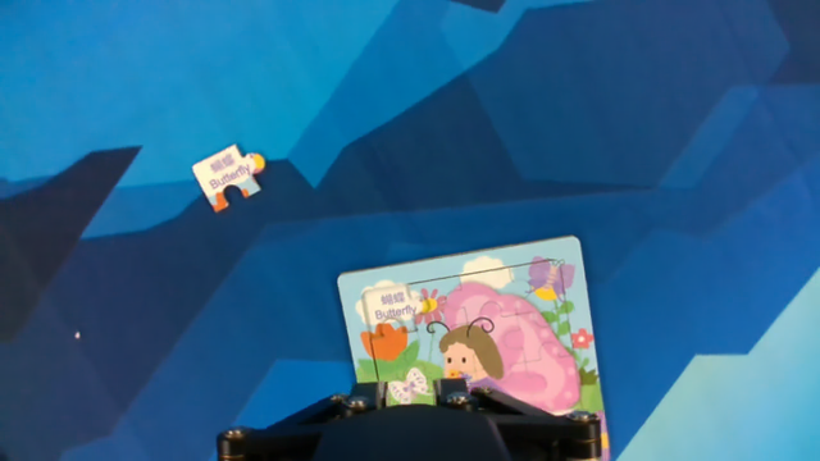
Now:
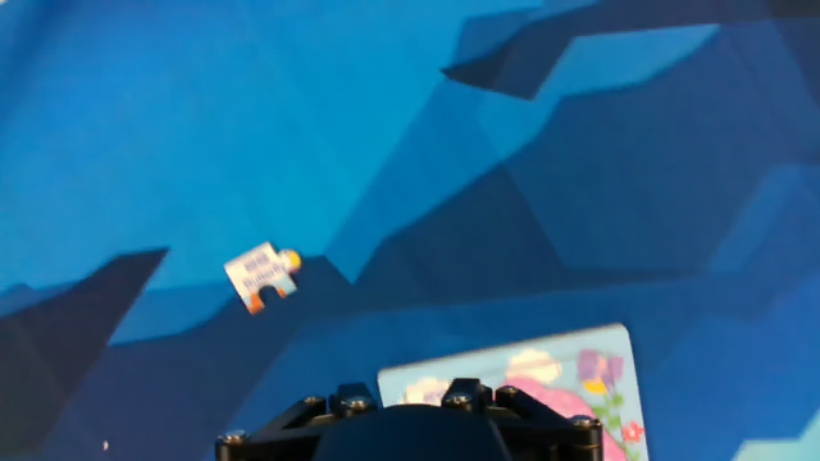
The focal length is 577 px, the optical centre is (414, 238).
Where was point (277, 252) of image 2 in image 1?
[243, 155]
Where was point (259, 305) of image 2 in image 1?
[224, 204]
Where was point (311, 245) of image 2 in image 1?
[276, 149]
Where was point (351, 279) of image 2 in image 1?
[314, 183]
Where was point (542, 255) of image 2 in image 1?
[499, 165]
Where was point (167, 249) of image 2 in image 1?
[139, 148]
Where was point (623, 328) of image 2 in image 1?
[575, 239]
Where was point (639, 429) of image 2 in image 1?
[589, 336]
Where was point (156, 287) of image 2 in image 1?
[127, 184]
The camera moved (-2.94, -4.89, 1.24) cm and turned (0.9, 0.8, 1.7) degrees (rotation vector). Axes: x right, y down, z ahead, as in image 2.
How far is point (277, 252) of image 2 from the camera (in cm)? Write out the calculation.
In image 1: (243, 155)
Lens distortion: small
With the camera's turn undone = (243, 155) rotated by (-0.9, -0.8, -1.7) degrees = (232, 169)
Disparity in y = 169 - 252 = -83 px
Pixels from centre = 169 - 238 = -69 px
Depth = (focal length · move down - pixels from centre · move ahead) / disparity = (577 · (-4.89) - (-69) · 1.24) / (-83) = (-2821.53 - (-85.56)) / (-83) = -2735.97 / (-83) = 33.0 cm
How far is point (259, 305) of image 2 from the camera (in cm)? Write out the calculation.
In image 1: (224, 204)
Lens distortion: small
With the camera's turn undone = (224, 204) rotated by (-0.9, -0.8, -1.7) degrees = (214, 219)
Disparity in y = 219 - 305 = -86 px
Pixels from centre = 219 - 238 = -19 px
Depth = (focal length · move down - pixels from centre · move ahead) / disparity = (577 · (-4.89) - (-19) · 1.24) / (-86) = (-2821.53 - (-23.56)) / (-86) = -2797.97 / (-86) = 32.5 cm
